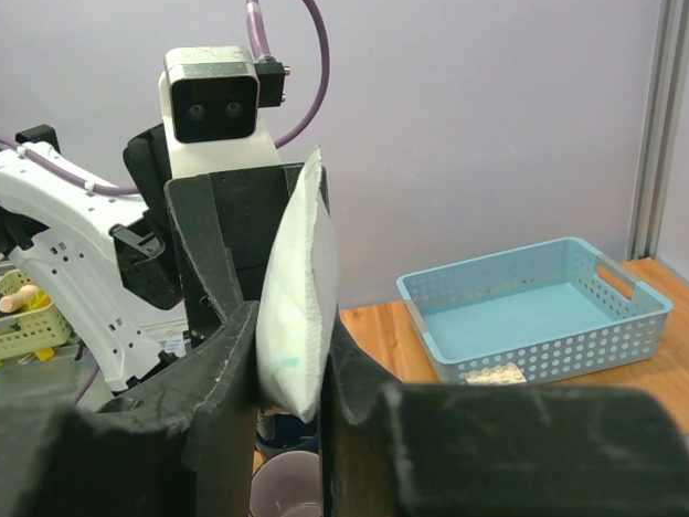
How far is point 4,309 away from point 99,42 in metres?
0.530

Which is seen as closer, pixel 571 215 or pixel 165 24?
pixel 165 24

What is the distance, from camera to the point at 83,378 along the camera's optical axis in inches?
30.99

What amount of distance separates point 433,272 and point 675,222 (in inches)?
15.45

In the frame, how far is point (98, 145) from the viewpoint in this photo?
0.719 meters

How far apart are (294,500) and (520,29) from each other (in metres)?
0.680

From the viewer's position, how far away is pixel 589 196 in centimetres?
82.2

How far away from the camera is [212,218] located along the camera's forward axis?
0.216 meters

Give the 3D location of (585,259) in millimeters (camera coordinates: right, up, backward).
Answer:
(363, -1, -743)

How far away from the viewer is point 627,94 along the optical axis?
74.3 centimetres

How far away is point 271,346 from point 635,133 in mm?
849

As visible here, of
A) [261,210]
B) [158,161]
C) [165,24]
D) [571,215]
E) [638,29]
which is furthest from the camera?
[571,215]

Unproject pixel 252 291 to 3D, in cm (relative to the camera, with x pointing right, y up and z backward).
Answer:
(-4.8, -1.7, -24.2)

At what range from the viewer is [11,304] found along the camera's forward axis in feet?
2.761

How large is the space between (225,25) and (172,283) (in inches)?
18.40

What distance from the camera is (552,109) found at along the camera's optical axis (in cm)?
74.7

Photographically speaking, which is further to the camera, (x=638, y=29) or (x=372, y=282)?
(x=372, y=282)

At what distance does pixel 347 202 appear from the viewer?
0.797 metres

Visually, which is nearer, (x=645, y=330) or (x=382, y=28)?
(x=645, y=330)

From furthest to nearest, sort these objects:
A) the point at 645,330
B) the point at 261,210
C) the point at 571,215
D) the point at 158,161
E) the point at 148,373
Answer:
1. the point at 571,215
2. the point at 645,330
3. the point at 148,373
4. the point at 158,161
5. the point at 261,210

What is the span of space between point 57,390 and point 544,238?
2.897 ft

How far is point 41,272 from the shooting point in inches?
18.95

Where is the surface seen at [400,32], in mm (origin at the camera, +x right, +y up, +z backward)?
(78, 320, -676)
